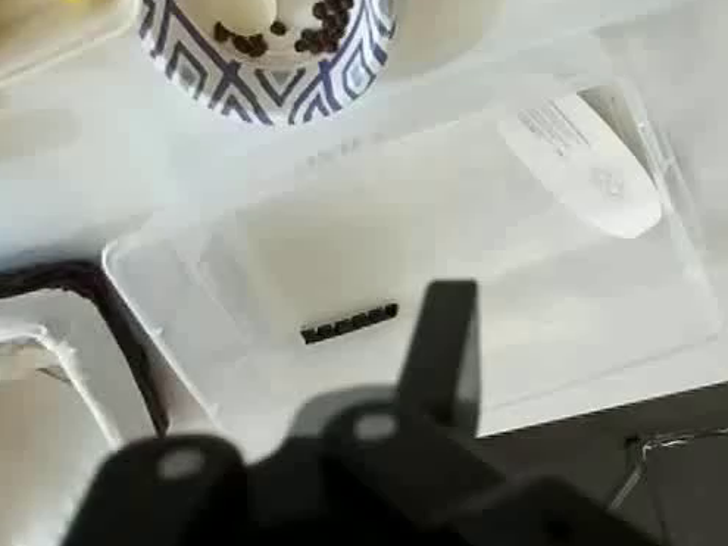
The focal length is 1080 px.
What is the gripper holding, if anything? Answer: Nothing that can be seen
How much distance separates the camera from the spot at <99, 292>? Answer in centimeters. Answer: The camera is 80.0 cm from the spot at <99, 292>.
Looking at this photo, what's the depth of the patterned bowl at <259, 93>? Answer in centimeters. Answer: I'd estimate 68.7 cm.
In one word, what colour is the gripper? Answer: Black
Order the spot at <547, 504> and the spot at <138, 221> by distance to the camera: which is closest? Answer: The spot at <547, 504>, I think.
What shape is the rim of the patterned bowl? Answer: Round
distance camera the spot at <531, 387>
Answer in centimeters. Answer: It's 83.8 cm away.
